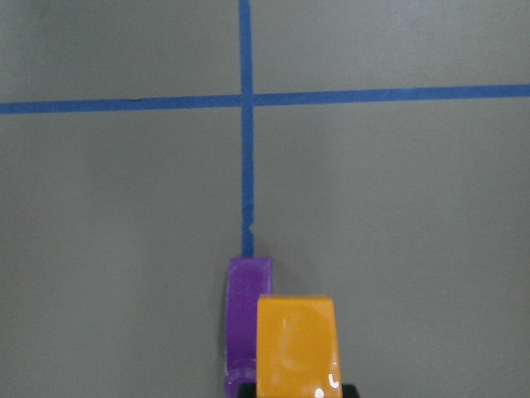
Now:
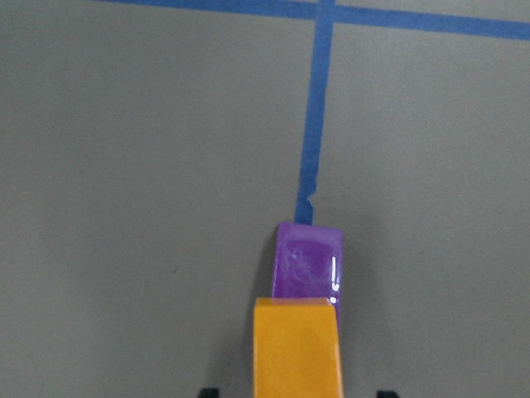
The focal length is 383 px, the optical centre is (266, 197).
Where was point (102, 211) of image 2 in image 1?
[114, 253]
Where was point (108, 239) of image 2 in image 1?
[120, 271]
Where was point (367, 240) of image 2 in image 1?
[292, 251]
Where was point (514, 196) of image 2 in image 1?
[390, 209]
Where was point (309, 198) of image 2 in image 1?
[250, 228]
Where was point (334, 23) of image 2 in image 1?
[255, 107]
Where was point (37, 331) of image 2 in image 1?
[81, 337]
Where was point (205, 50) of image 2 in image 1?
[170, 136]
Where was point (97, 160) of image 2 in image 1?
[107, 219]
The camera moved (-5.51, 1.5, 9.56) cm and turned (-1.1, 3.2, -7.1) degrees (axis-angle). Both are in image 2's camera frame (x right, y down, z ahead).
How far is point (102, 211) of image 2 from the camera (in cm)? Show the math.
Match in image 1: (114, 253)
Lens distortion: small
Corrected for the turn = (114, 253) rotated by (1.1, -3.2, 7.1) degrees = (84, 226)
Shift in x = 84 - 102 = -18 px
Pixels from centre = 84 - 266 = -182 px
Depth = (focal length * move right - pixels from centre * move ahead) / shift = (383 * (-5.51) - (-182) * 9.56) / (-18) = (-2110.33 - (-1739.92)) / (-18) = -370.41 / (-18) = 20.6 cm
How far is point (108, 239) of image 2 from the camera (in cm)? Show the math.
Match in image 1: (120, 271)
Lens distortion: small
Corrected for the turn = (120, 271) rotated by (1.1, -3.2, 7.1) degrees = (88, 245)
Shift in x = 88 - 108 = -20 px
Pixels from centre = 88 - 266 = -178 px
Depth = (focal length * move right - pixels from centre * move ahead) / shift = (383 * (-5.51) - (-178) * 9.56) / (-20) = (-2110.33 - (-1701.68)) / (-20) = -408.65 / (-20) = 20.4 cm
